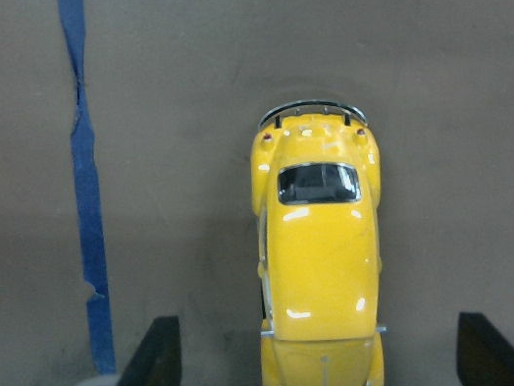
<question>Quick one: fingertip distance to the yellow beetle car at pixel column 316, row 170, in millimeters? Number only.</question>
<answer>56</answer>
